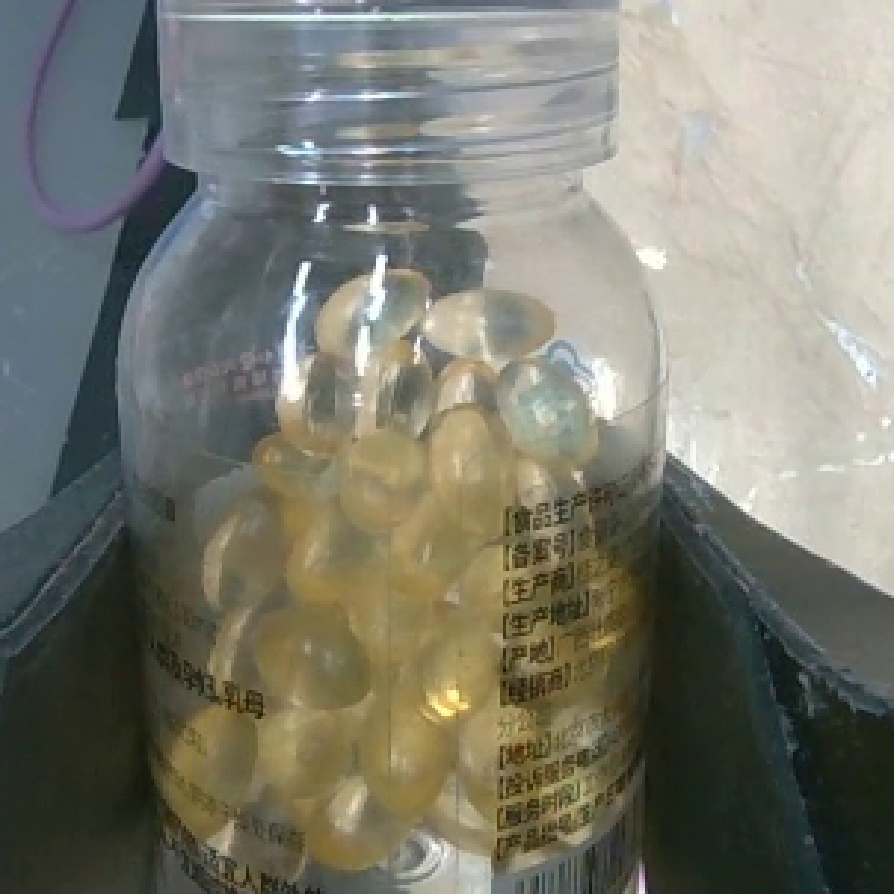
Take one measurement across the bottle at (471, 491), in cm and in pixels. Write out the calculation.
Actual size ≈ 4.6 cm
Opposite edges: (128, 491), (658, 491)
Size in the image = 658 - 128 = 530 px
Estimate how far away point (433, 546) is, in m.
0.09
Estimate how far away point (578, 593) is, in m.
0.09
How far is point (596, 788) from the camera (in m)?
0.10
